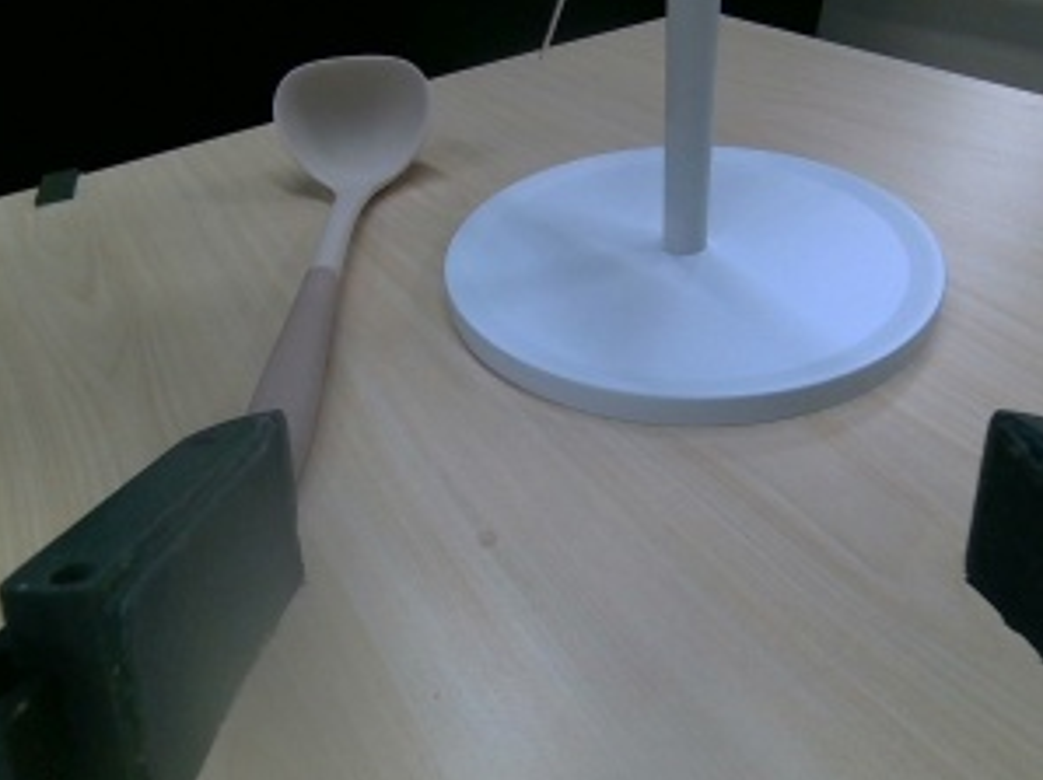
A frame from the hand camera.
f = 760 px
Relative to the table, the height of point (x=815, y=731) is 0.0 in.
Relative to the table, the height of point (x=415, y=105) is 1.3 in.
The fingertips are 3.9 in off the table.
